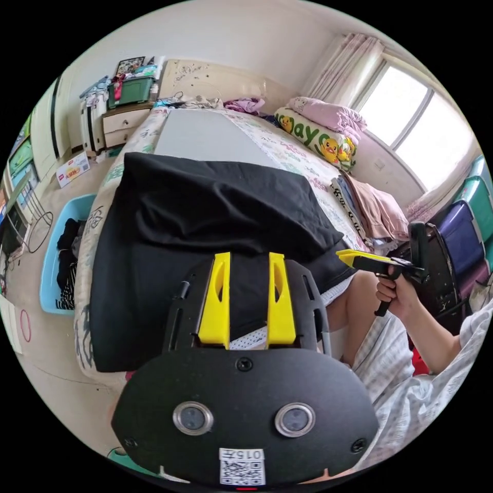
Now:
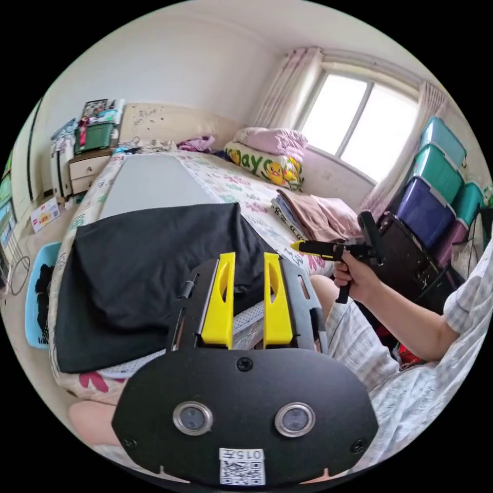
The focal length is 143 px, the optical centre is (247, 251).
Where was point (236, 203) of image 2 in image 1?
[302, 175]
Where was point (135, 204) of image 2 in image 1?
[192, 156]
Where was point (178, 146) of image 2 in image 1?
[225, 104]
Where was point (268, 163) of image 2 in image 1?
[324, 138]
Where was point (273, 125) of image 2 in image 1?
[329, 99]
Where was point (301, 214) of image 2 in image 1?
[362, 203]
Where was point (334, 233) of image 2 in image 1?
[385, 231]
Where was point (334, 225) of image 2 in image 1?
[385, 222]
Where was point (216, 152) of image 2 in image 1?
[265, 116]
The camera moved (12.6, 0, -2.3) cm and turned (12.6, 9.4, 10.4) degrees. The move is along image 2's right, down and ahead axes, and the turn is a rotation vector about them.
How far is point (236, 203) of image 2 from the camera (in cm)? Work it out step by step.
Same point in image 1: (302, 175)
Lens distortion: too large to triangulate
Depth by eye ≈ 55.4 cm
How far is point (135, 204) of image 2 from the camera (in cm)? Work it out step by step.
Same point in image 1: (192, 156)
Lens distortion: too large to triangulate
Depth by eye ≈ 39.7 cm
